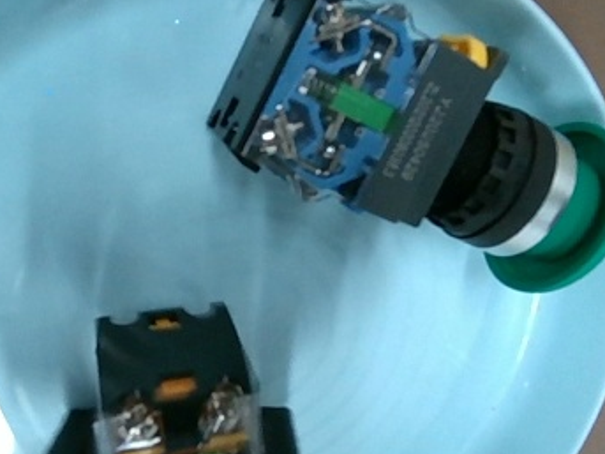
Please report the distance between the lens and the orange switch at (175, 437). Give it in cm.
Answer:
In camera coordinates, the orange switch at (175, 437) has a depth of 12.4 cm.
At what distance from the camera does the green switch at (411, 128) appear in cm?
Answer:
The distance between the lens and the green switch at (411, 128) is 12.3 cm.
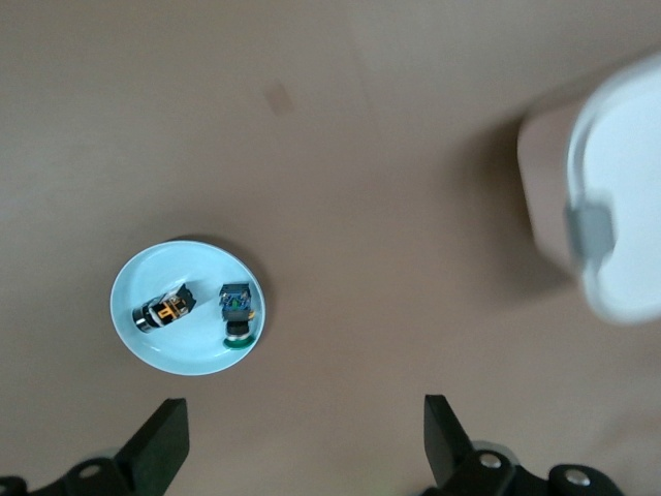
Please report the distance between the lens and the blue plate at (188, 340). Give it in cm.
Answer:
In camera coordinates, the blue plate at (188, 340) has a depth of 52.9 cm.
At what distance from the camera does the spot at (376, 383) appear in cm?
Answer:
The distance between the lens and the spot at (376, 383) is 58.3 cm.
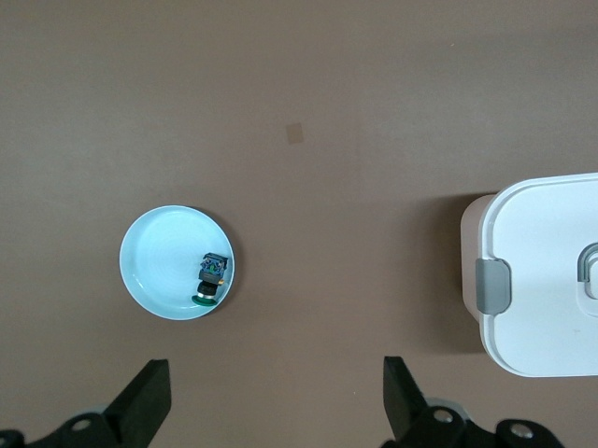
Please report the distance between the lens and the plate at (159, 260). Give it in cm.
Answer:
In camera coordinates, the plate at (159, 260) has a depth of 59.0 cm.
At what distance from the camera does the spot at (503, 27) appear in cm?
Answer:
The distance between the lens and the spot at (503, 27) is 52.6 cm.
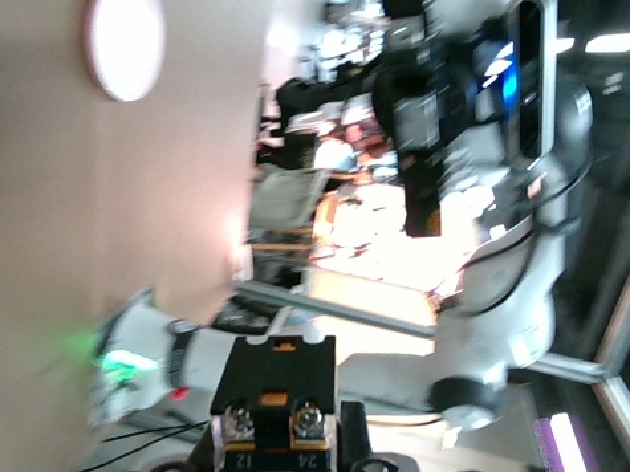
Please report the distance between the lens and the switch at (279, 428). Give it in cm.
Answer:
In camera coordinates, the switch at (279, 428) has a depth of 11.5 cm.
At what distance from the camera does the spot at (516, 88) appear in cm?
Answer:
The distance between the lens and the spot at (516, 88) is 30.5 cm.
